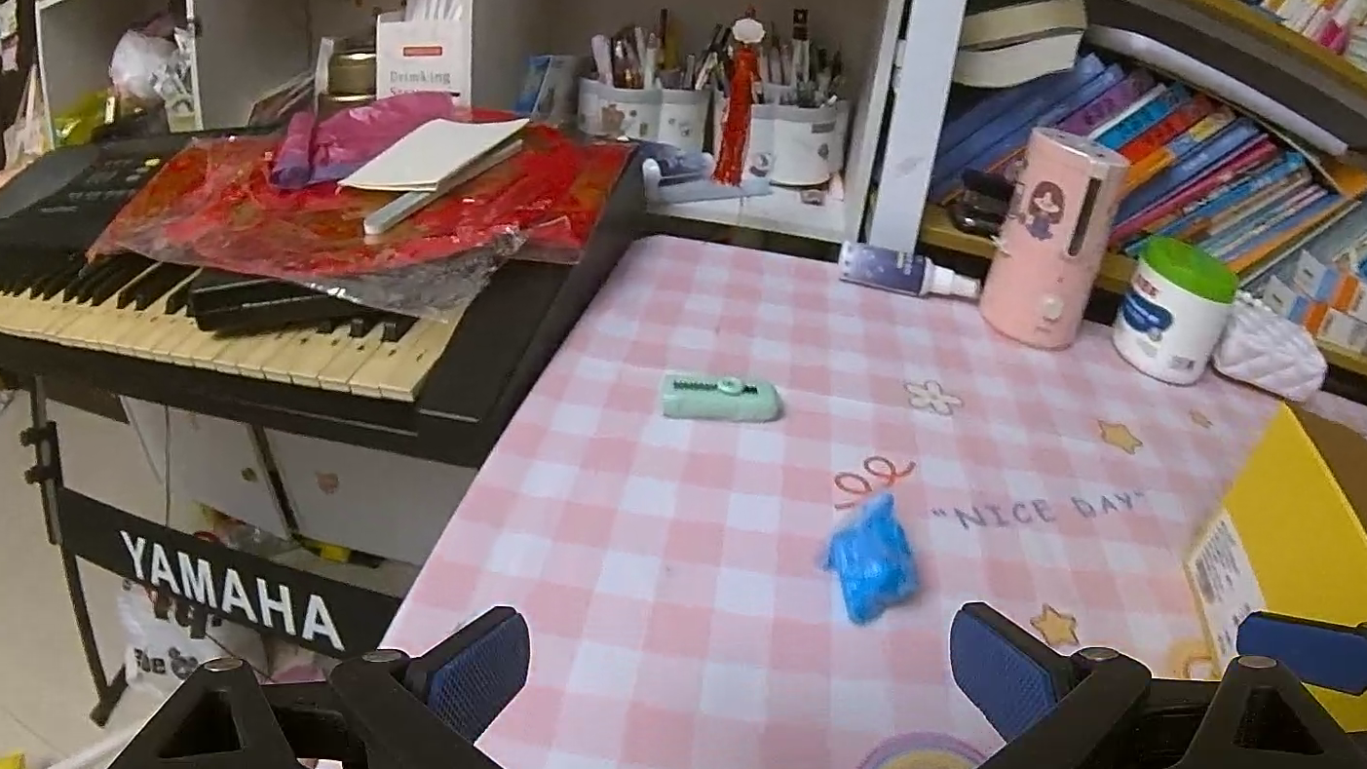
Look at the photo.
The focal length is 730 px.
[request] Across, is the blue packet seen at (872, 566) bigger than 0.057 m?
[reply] No
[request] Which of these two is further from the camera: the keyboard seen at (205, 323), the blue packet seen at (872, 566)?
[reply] The keyboard is further.
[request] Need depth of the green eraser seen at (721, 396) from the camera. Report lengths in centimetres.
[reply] About 41.9 cm.
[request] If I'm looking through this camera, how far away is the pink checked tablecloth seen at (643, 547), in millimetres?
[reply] Roughly 340 mm.
